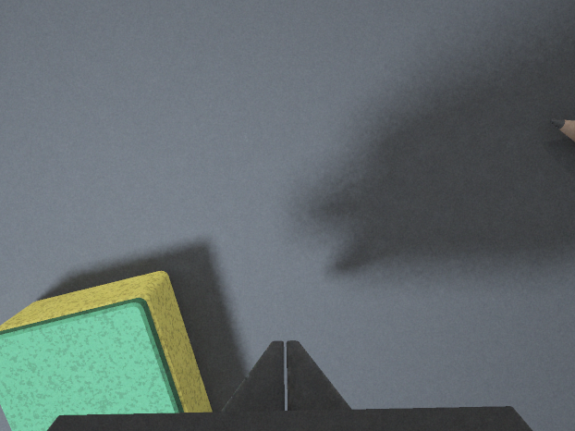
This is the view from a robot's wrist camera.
[INFO] larger camera distance the sponge at pixel <96, 356> or the surface at <305, 344>: surface at <305, 344>
[INFO] depth to the surface at <429, 26> (meters): 0.150
[INFO] the surface at <305, 344> ↔ the surface at <525, 9> distance (meters): 0.148
[INFO] depth of the surface at <187, 164> (meters): 0.158
[INFO] the surface at <444, 345> z-depth (meters): 0.175
